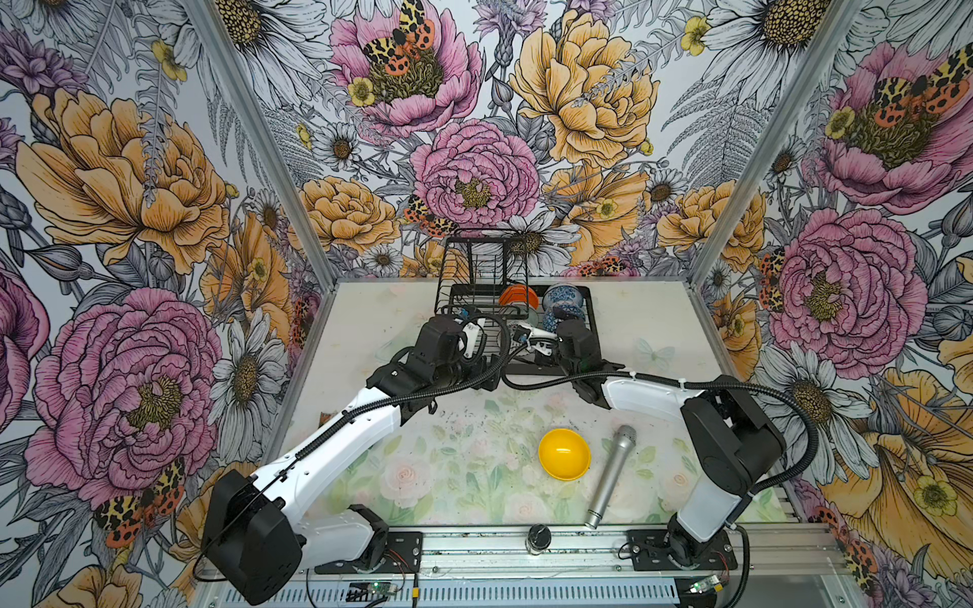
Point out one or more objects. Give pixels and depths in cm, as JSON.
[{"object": "yellow plastic bowl", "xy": [563, 454], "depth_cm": 86.5}, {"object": "orange plastic bowl", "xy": [530, 296], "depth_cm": 108.8}, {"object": "blue floral ceramic bowl", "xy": [561, 292], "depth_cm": 113.1}, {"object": "aluminium front rail", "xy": [503, 568], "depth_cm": 74.6}, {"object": "black knob on rail", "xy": [539, 536], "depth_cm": 68.5}, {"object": "silver microphone", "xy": [625, 437], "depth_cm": 86.5}]
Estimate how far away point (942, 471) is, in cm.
58.7
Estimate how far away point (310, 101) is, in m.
0.864
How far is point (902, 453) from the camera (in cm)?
64.6
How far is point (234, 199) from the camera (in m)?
0.833
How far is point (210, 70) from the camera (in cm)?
76.3
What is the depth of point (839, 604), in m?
0.709
